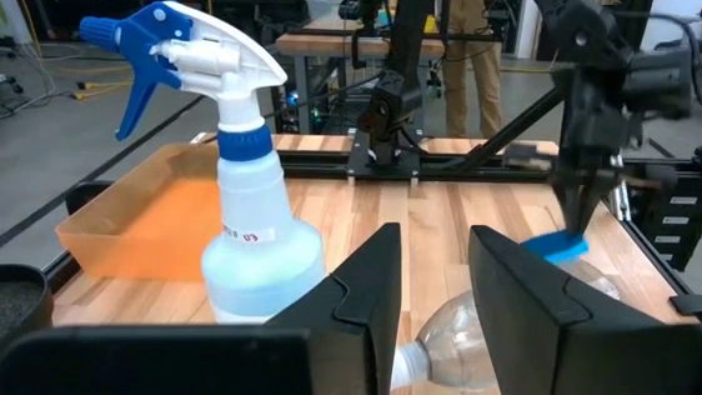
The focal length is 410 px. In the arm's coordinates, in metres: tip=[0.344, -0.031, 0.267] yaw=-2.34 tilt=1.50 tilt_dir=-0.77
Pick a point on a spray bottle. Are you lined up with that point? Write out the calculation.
Spray bottle: pixel (244, 206)
Going straight down, the gripper lands: below the picture
Offset right in the picture ~ -0.110 m
Offset up in the picture ~ 0.134 m
Picture right, in the arm's axes = (cos(yaw), sin(yaw)) = (cos(-2.34), sin(-2.34)) = (-0.696, -0.718)
Picture up, in the arm's axes = (-sin(yaw), cos(yaw)) = (0.718, -0.696)
Move = offset right * picture right + offset up * picture up = -0.110 * (-0.696, -0.718) + 0.134 * (0.718, -0.696) = (0.173, -0.014) m
Target = tip + move = (0.344, -0.031) + (0.173, -0.014) = (0.517, -0.045) m
Length of the move = sqrt(0.173**2 + (-0.014)**2) = 0.174 m
Lined up (within 0.02 m)? 0.174 >= 0.02, so no
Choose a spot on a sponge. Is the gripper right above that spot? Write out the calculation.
Sponge: pixel (557, 245)
Going straight down, the gripper lands: below the picture
Offset right in the picture ~ 0.162 m
Offset up in the picture ~ 0.279 m
Picture right, in the arm's axes = (cos(yaw), sin(yaw)) = (cos(-2.34), sin(-2.34)) = (-0.696, -0.718)
Picture up, in the arm's axes = (-sin(yaw), cos(yaw)) = (0.718, -0.696)
Move = offset right * picture right + offset up * picture up = 0.162 * (-0.696, -0.718) + 0.279 * (0.718, -0.696) = (0.088, -0.310) m
Target = tip + move = (0.344, -0.031) + (0.088, -0.310) = (0.432, -0.341) m
Length of the move = sqrt(0.088**2 + (-0.310)**2) = 0.322 m
Lined up (within 0.02 m)? 0.322 >= 0.02, so no
